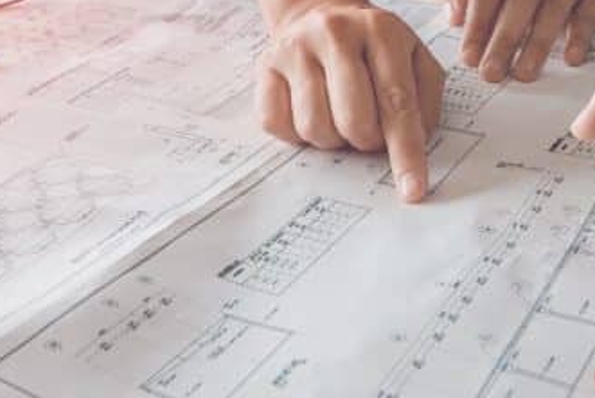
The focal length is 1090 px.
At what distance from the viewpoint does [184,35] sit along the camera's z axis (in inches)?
26.8

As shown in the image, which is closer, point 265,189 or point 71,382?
point 71,382

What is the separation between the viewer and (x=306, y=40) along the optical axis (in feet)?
1.84

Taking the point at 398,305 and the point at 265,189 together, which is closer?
the point at 398,305

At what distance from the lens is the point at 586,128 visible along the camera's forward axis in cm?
41

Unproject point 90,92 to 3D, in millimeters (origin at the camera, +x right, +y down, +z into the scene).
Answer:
(-113, -59, 604)

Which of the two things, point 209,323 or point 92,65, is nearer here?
point 209,323

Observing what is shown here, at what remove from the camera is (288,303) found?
0.41 metres

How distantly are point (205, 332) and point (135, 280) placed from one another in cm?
5

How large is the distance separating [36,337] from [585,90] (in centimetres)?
32

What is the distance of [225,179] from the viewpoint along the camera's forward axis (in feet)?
1.67

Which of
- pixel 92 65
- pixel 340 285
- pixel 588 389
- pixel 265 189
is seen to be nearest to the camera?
pixel 588 389

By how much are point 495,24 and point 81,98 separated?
0.79ft

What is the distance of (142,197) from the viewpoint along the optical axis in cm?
50

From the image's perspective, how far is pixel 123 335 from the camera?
0.41 m

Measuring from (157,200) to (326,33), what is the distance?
131 millimetres

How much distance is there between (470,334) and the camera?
15.2 inches

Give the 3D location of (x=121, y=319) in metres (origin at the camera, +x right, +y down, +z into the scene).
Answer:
(-0.06, 0.04, 0.42)

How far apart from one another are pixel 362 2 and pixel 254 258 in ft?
0.74

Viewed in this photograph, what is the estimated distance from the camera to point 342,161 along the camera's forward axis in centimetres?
52

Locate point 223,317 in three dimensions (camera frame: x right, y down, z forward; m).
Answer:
(-0.03, 0.04, 0.41)

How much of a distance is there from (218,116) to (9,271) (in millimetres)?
158

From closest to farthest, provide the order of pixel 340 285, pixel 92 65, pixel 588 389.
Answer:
1. pixel 588 389
2. pixel 340 285
3. pixel 92 65
